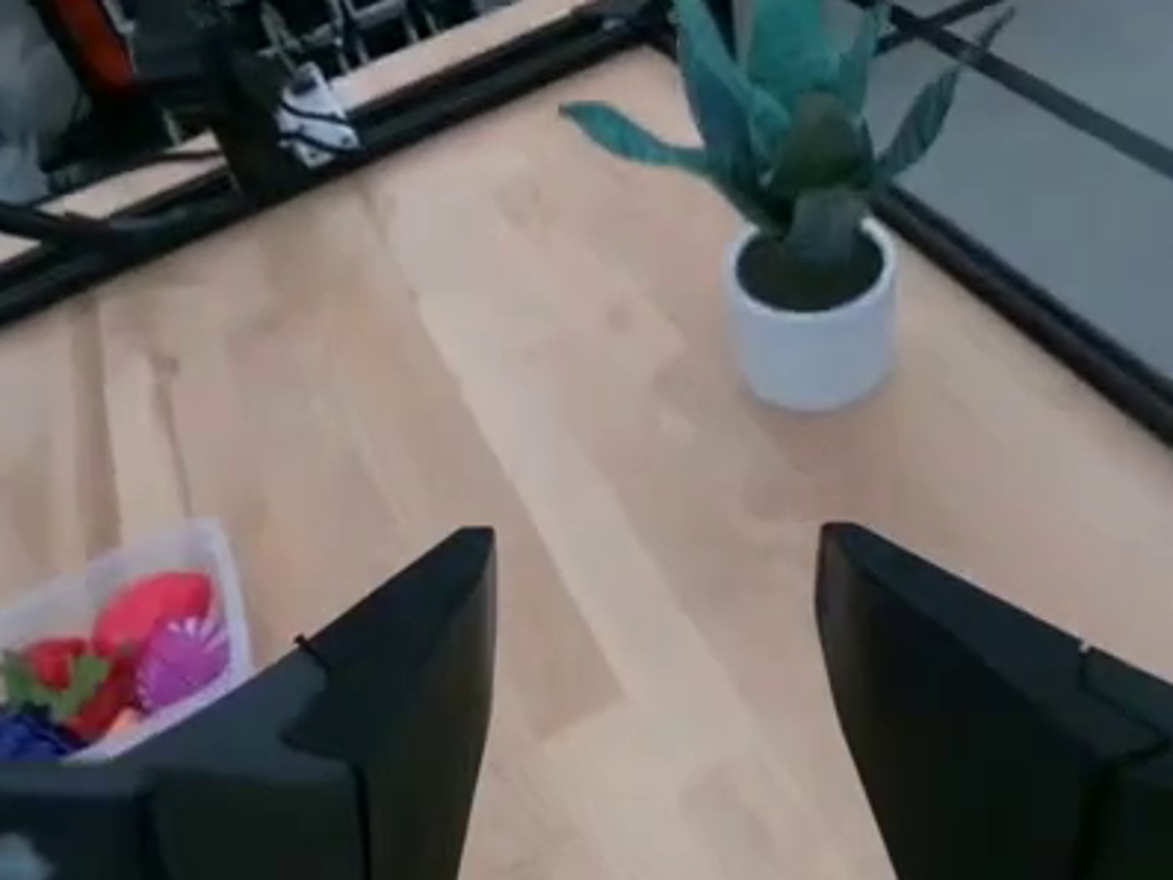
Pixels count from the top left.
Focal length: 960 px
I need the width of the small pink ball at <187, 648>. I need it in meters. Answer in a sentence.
From the image, the width of the small pink ball at <187, 648> is estimated at 0.05 metres.
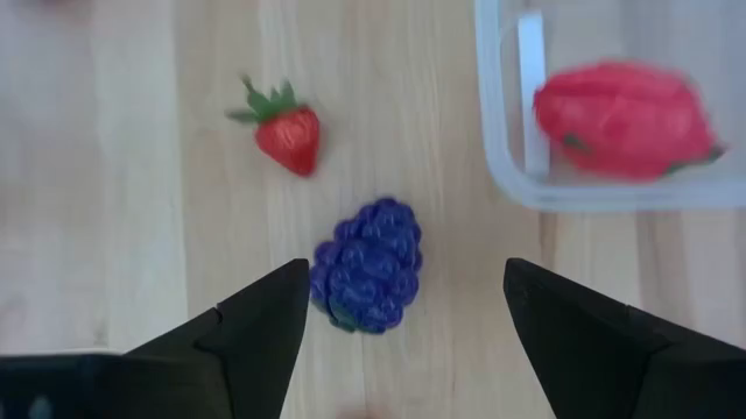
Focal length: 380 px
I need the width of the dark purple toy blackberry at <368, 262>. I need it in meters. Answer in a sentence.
From the image, the width of the dark purple toy blackberry at <368, 262> is estimated at 0.05 metres.
